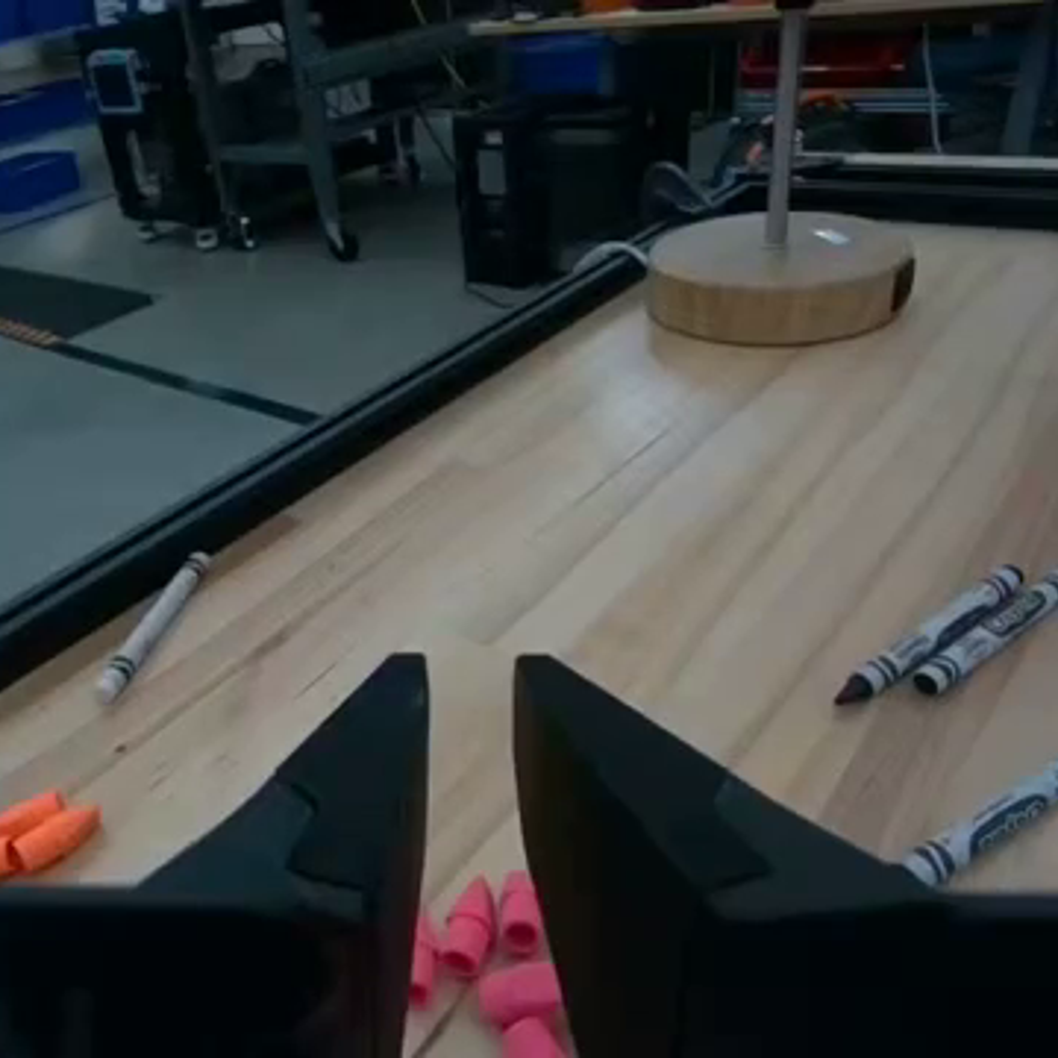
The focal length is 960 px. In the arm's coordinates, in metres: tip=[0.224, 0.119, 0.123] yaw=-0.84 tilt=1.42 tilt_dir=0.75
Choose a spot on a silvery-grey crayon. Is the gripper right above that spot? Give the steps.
Silvery-grey crayon: pixel (988, 592)
Spot straight below the gripper: below the image
Error right in the image ≈ 0.171 m
Error up in the image ≈ 0.171 m
Image right, in the arm's axes = (cos(yaw), sin(yaw)) = (cos(-0.84), sin(-0.84)) = (0.667, -0.745)
Image up, in the arm's axes = (-sin(yaw), cos(yaw)) = (0.745, 0.667)
Move = error right × image right + error up × image up = 0.171 × (0.667, -0.745) + 0.171 × (0.745, 0.667) = (0.241, -0.013) m
Goal = tip + move = (0.224, 0.119) + (0.241, -0.013) = (0.465, 0.106) m
Length of the move = √(0.241² + (-0.013)²) = 0.241 m
Lined up (within 0.02 m)? 0.241 ≥ 0.02, so no
